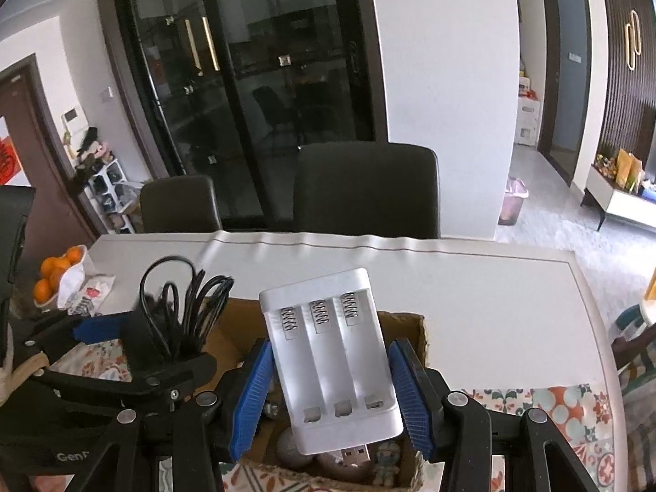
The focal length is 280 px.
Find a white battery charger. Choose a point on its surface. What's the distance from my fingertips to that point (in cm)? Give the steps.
Where the fingertips would meet: pixel (333, 351), depth ≈ 12.9 cm
White battery charger: pixel (325, 334), depth ≈ 11.5 cm
Forward = object depth - fingertip depth = 11.5 - 12.9 = -1.4 cm
Right of the fingertips ≈ -0.3 cm
Down from the fingertips ≈ -1.1 cm
Distance = √(forward² + right² + down²) = √((-1.4)² + (-0.3)² + (-1.1)²) = 1.8 cm
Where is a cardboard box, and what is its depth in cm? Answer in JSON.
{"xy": [241, 324], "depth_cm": 30.5}
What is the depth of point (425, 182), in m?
0.62
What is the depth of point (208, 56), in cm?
110.4
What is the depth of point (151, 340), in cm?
14.2
